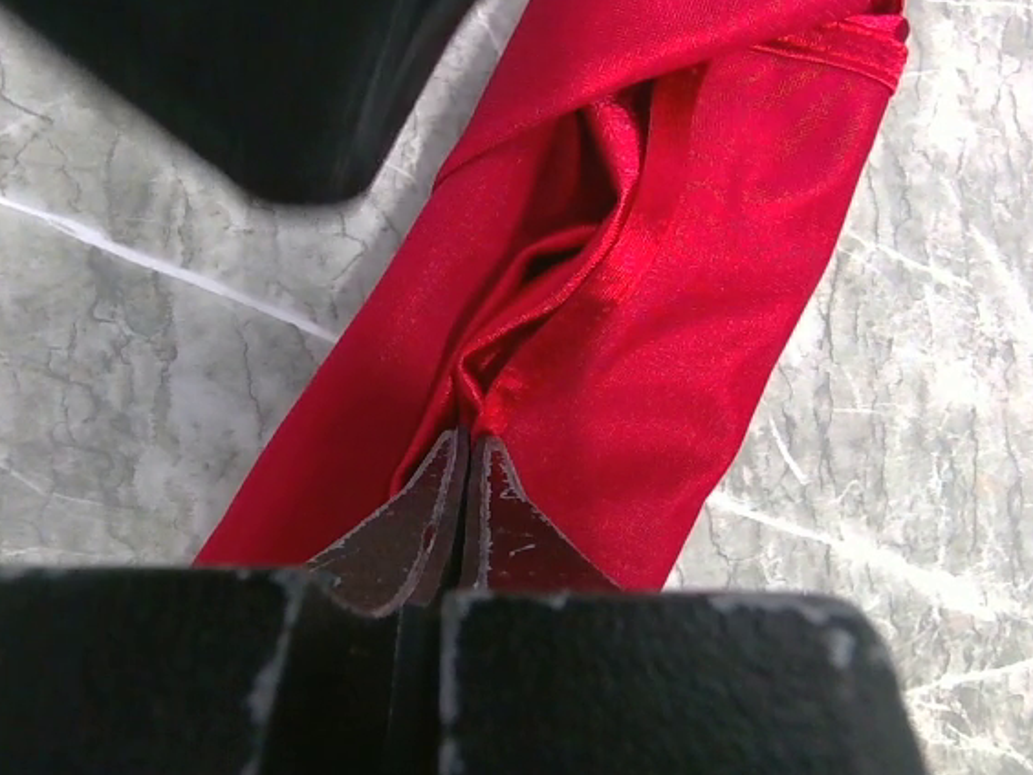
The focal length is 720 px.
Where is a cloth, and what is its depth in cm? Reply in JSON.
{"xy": [599, 283], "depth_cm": 14.3}
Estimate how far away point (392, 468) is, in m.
0.149
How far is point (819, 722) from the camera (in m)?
0.030
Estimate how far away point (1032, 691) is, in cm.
20.6
